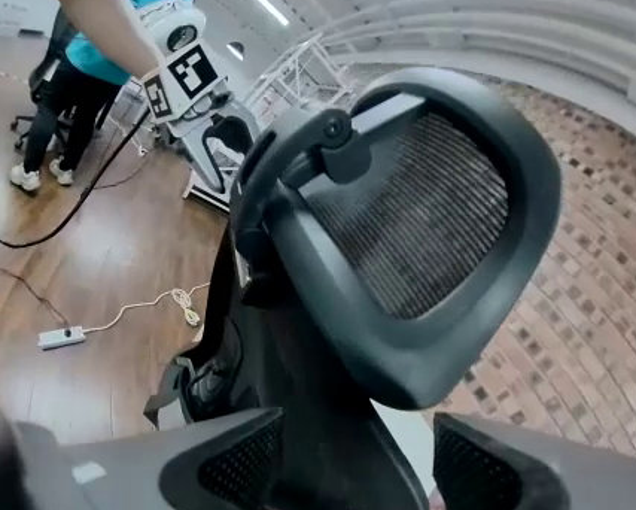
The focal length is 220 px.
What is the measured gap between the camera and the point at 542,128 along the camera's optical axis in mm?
710

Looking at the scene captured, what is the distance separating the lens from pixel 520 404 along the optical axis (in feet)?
1.431

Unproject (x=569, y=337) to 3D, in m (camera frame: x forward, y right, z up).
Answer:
(0.405, 0.781, -0.224)

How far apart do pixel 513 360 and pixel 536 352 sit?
0.285ft

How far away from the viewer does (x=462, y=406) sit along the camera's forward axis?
0.578m

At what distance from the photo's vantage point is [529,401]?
0.421m

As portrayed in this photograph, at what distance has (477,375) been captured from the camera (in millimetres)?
591

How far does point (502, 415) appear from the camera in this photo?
0.459 metres

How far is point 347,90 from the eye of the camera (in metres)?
2.101

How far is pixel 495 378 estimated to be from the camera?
21.40 inches

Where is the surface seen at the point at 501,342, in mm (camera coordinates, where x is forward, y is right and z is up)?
(578, 630, -283)
